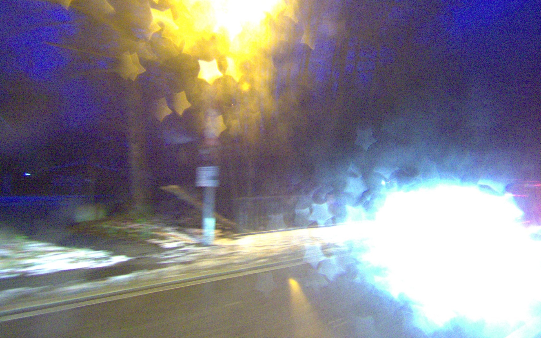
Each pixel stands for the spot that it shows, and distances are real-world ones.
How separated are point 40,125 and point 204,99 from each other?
9.10 m

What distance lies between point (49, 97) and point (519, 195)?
1430cm

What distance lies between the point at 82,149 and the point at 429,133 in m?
46.8

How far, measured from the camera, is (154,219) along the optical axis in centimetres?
881

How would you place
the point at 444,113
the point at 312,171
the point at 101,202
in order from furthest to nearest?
1. the point at 444,113
2. the point at 312,171
3. the point at 101,202

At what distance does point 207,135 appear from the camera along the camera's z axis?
6069mm

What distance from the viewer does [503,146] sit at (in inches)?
1107

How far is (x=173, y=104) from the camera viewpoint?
65.7 ft

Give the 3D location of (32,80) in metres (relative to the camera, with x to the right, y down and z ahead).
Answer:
(-8.84, -3.20, 10.20)

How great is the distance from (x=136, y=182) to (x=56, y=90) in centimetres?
612

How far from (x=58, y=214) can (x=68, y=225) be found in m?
3.31

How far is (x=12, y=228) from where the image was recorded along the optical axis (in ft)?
25.9

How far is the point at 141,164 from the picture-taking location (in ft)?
29.9

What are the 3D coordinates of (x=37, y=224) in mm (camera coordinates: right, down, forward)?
(-7194, 1575, 8471)

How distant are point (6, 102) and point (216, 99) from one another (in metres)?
10.3

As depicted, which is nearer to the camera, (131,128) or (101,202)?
(131,128)

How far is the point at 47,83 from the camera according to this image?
34.1ft

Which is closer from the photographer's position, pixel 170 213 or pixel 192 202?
pixel 192 202

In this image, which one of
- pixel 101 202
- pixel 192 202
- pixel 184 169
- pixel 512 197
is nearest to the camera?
pixel 512 197

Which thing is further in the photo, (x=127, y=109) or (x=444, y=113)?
(x=444, y=113)

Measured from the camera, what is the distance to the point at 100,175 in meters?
33.7

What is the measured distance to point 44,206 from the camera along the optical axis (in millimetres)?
13814

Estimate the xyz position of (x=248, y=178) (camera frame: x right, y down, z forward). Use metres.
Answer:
(-1.29, 0.36, 14.68)
